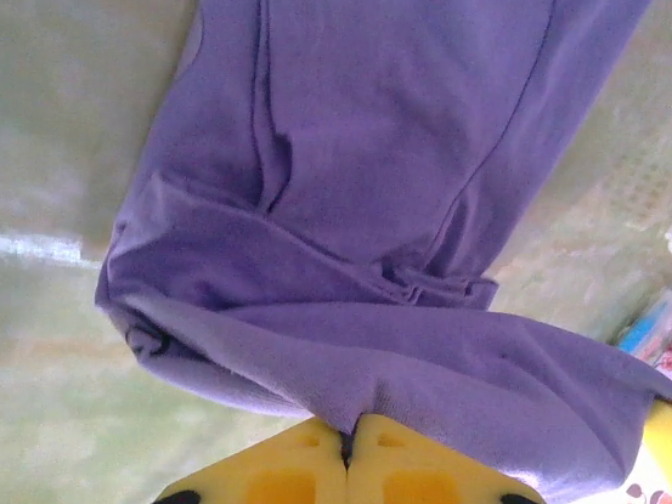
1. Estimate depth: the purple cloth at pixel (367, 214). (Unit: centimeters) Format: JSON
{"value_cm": 21.4}
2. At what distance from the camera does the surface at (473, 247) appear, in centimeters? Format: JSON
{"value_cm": 26.2}
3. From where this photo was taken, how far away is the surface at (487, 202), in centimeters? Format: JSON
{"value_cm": 25.1}
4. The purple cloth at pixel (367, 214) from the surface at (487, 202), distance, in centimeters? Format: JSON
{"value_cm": 7.6}
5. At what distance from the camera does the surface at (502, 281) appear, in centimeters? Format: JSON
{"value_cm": 32.5}
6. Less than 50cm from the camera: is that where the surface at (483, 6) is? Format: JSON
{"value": true}
